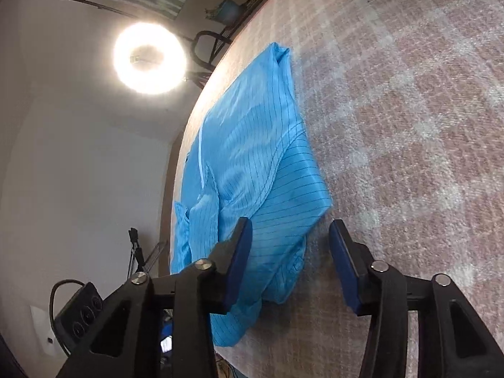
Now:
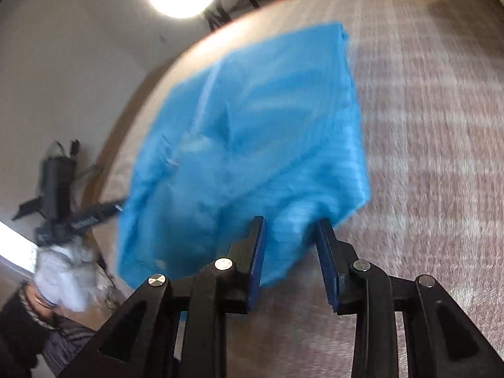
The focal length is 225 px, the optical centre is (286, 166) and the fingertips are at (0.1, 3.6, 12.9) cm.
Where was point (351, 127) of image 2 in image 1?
[299, 142]
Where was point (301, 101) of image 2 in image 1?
[258, 135]
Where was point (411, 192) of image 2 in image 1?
[376, 183]
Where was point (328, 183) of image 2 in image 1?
[294, 202]
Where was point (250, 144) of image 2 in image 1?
[236, 189]
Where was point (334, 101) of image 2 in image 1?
[280, 124]
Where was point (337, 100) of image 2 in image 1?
[282, 122]
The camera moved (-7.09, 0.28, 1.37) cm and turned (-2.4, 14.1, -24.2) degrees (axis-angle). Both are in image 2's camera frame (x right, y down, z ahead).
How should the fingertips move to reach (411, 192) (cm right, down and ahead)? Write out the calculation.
Match in image 1: (376, 183)
Lens distortion: too large to triangulate
Depth ≈ 13.9 cm
Right of the camera ≈ 8.7 cm
Down from the camera ≈ 1.8 cm
From the fingertips = (right, down, depth) - fingertips = (8.7, 1.8, 13.9) - (0.1, 3.6, 12.9) = (8.6, -1.8, 1.0) cm
Is that point where the fingertips would close? no
